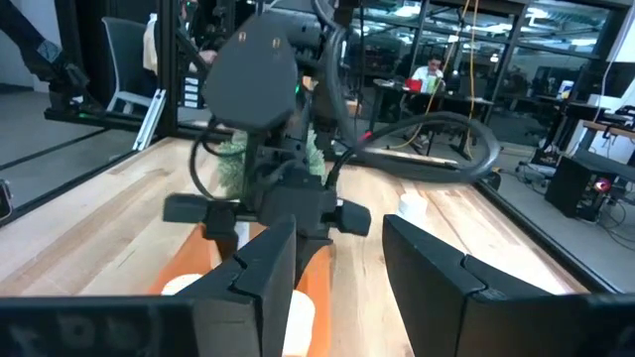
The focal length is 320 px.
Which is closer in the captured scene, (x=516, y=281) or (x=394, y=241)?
(x=516, y=281)

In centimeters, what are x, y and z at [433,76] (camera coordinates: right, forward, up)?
(134.2, 367.0, 114.8)

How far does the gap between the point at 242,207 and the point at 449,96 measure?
4.218m

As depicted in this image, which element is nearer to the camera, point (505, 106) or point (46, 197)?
point (46, 197)

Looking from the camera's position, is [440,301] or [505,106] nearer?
[440,301]

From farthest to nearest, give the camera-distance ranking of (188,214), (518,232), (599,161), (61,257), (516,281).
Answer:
(599,161)
(518,232)
(61,257)
(188,214)
(516,281)

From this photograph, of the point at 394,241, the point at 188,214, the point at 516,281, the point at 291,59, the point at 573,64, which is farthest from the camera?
the point at 573,64

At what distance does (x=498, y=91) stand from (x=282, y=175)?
15.821 feet

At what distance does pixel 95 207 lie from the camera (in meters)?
0.431

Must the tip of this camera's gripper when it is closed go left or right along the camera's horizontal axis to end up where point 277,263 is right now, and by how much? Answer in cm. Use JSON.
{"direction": "left", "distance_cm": 1.9}

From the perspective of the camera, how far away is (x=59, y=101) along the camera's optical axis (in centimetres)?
73.6

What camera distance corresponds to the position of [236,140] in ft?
1.349

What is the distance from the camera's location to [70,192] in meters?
0.455

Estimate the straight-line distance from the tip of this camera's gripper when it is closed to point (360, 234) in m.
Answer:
0.208

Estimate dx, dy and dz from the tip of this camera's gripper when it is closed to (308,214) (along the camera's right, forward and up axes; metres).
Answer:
(-0.016, 0.131, -0.009)

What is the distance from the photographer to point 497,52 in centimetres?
408.1

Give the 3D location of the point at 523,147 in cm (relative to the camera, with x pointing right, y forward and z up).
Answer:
(285.4, 439.9, 41.6)

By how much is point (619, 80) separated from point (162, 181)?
4.486 metres

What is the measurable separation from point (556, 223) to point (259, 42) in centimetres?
340.3

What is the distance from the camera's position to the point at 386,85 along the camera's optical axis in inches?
150.36

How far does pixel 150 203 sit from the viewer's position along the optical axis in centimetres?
46.4

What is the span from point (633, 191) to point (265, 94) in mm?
4117

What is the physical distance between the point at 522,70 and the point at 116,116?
479.6 centimetres

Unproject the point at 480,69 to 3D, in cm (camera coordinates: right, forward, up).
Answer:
(213.9, 415.0, 139.2)

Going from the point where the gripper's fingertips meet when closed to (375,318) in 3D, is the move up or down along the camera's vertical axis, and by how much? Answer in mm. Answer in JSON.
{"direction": "down", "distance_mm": 123}

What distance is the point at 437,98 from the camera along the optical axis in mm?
3890

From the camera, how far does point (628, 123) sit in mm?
3212
